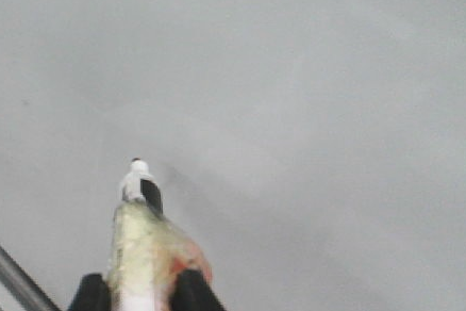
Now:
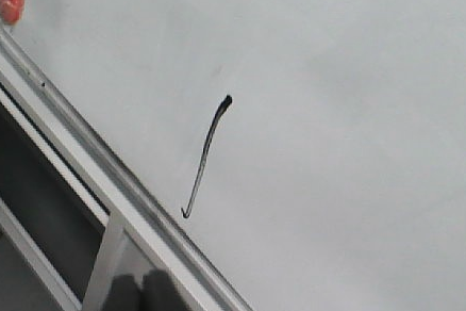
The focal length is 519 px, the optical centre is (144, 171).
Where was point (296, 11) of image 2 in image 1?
[251, 97]
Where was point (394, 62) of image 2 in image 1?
[384, 143]
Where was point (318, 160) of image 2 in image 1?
[303, 283]
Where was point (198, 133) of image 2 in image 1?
hidden
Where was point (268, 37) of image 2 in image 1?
[222, 133]
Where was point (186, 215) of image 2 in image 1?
out of view
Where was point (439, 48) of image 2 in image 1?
[442, 117]
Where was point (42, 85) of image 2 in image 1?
out of view
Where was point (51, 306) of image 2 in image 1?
out of view
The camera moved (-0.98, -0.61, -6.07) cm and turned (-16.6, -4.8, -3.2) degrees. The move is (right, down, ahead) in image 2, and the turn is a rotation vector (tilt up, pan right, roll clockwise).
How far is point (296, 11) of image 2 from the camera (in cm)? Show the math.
Match in image 1: (251, 97)
Lens distortion: small
Without the rotation = (251, 97) rotated by (16.6, 4.8, 3.2) degrees = (318, -63)
Disparity in y = -63 − 11 = -74 px
Pixels from centre = -63 − 171 = -234 px
Depth = (focal length × move down − pixels from centre × move ahead) ÷ disparity = (519 × (-0.61) − (-234) × (-6.07)) ÷ (-74) = (-316.59 − 1420.38) ÷ (-74) = -1736.97 ÷ (-74) = 23.5 cm
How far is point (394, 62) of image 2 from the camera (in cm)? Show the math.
Match in image 1: (384, 143)
Lens distortion: small
Without the rotation = (384, 143) rotated by (16.6, 4.8, 3.2) degrees = (461, -3)
Disparity in x = 461 − 394 = 67 px
Pixels from centre = 461 − 144 = 317 px
Depth = (focal length × move right − pixels from centre × move ahead) ÷ disparity = (519 × (-0.98) − 317 × (-6.07)) ÷ 67 = (-508.62 − (-1924.19)) ÷ 67 = 1415.57 ÷ 67 = 21.1 cm
